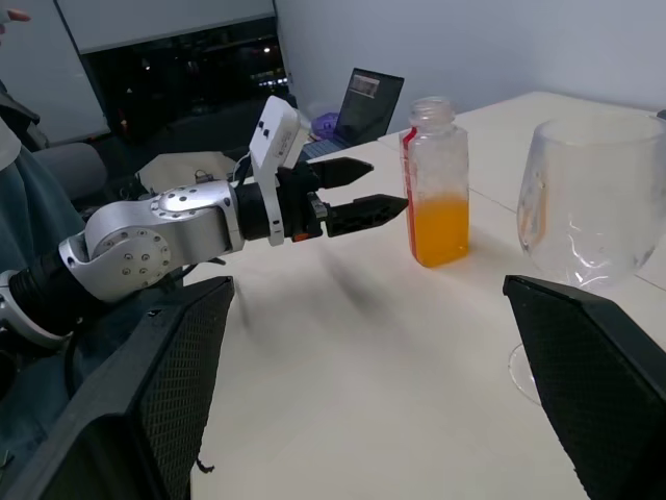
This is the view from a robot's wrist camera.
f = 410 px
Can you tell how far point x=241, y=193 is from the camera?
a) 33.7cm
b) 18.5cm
a
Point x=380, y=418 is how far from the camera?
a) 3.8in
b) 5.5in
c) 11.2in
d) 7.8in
c
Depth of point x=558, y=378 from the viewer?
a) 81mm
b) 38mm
a
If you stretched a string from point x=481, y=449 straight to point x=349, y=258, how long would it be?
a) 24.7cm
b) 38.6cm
a
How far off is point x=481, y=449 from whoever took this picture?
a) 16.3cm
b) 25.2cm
b
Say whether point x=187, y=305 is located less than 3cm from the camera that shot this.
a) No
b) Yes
a
